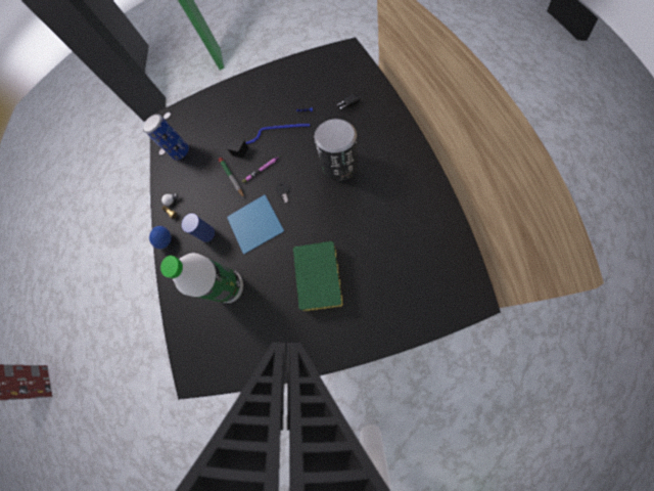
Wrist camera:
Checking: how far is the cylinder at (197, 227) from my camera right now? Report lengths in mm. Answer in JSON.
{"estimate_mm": 510}
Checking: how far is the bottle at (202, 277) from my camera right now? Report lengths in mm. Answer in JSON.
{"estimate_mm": 398}
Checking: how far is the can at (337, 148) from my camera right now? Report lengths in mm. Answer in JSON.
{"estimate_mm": 471}
